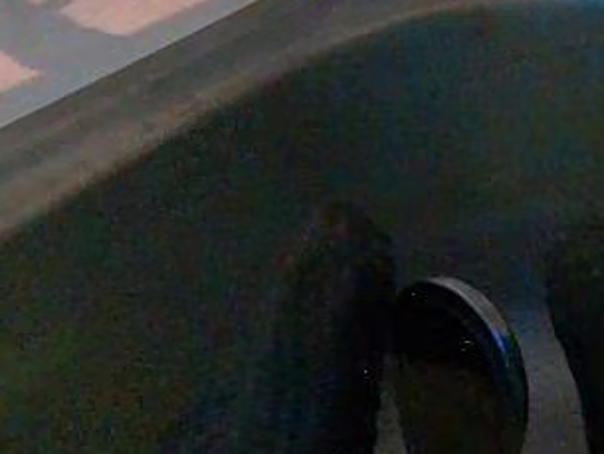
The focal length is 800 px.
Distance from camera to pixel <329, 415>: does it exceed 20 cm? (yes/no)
no
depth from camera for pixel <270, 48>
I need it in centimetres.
approximately 25.8 cm
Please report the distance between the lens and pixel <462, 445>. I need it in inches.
approximately 4.0 in
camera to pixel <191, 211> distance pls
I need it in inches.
approximately 9.1 in
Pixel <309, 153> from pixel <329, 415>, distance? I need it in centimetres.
approximately 19.6 cm
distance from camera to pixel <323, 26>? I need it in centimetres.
approximately 26.9 cm
